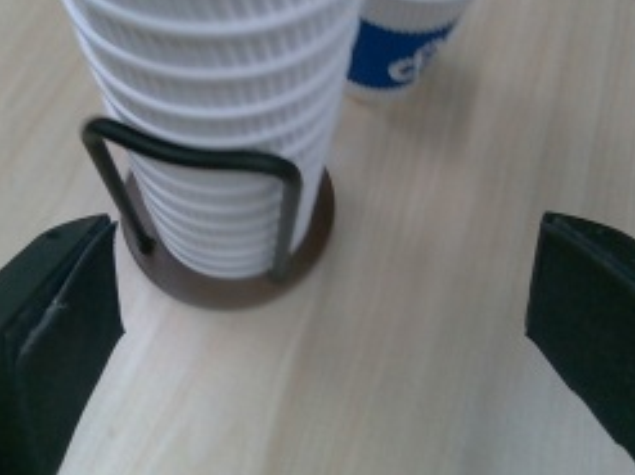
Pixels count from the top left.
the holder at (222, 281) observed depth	26 cm
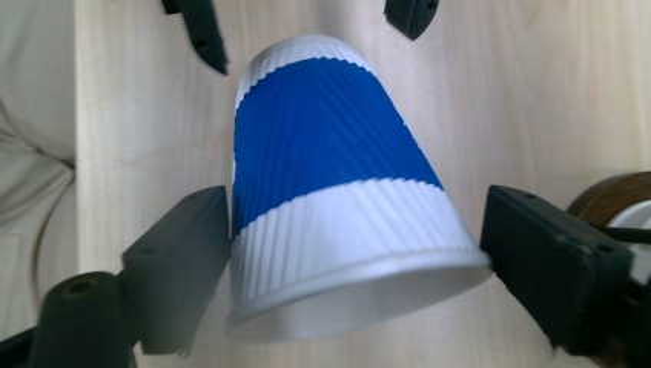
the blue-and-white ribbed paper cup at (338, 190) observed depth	8 cm
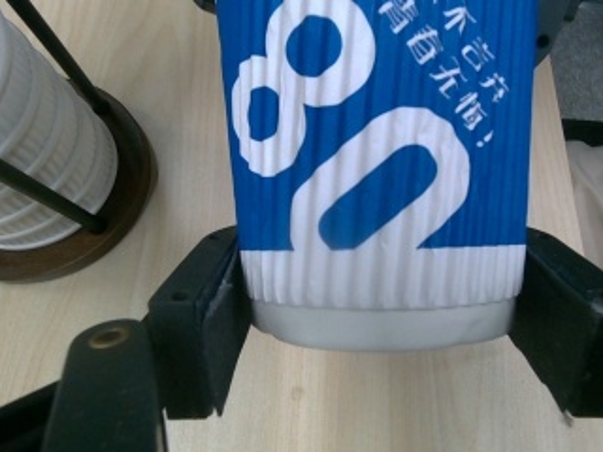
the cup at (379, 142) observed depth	6 cm
